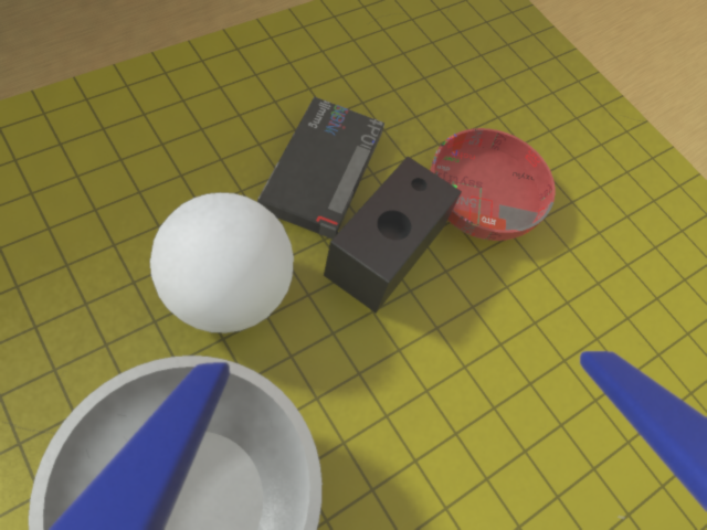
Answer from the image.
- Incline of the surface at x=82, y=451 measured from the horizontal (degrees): 72
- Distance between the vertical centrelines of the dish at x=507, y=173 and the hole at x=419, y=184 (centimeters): 4.8
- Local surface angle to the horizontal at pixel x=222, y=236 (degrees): 9
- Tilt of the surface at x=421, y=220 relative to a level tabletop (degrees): 0
